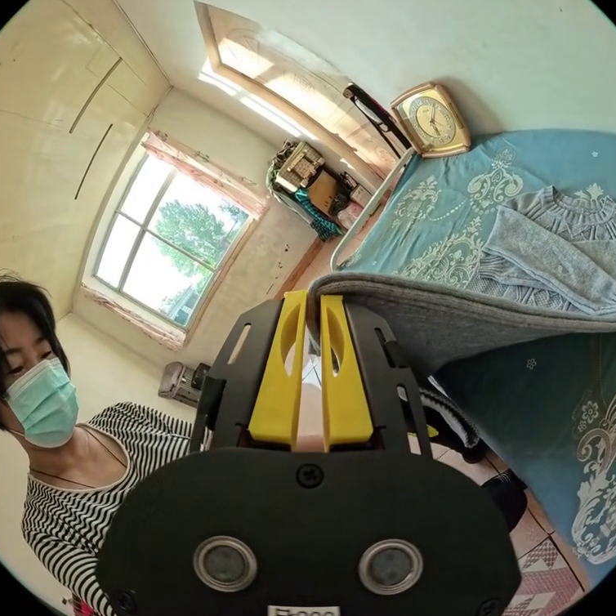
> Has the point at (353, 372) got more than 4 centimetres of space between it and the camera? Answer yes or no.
yes
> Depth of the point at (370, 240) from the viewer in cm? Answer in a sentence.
Its depth is about 118.2 centimetres.
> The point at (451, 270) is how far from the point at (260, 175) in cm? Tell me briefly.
Best guess: 301.4 centimetres.
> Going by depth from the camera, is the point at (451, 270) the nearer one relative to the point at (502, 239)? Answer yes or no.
no
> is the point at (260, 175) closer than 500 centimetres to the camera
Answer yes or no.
yes
